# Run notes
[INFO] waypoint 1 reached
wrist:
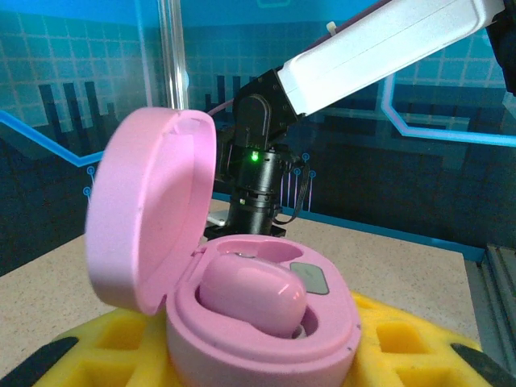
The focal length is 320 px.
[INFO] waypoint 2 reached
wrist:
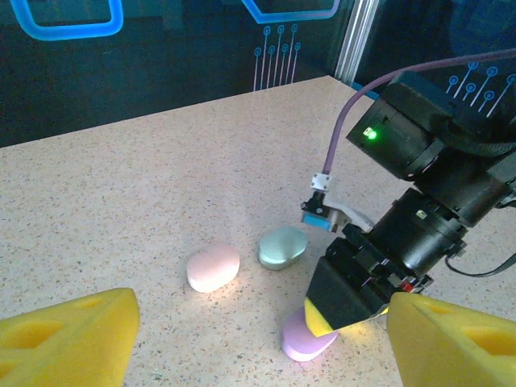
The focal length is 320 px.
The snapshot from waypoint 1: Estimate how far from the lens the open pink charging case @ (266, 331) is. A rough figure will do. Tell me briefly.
Roughly 63 mm from the viewpoint.
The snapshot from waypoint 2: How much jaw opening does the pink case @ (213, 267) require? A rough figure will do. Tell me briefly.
42 mm or so.
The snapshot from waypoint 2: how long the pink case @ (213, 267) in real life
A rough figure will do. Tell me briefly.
60 mm, roughly.
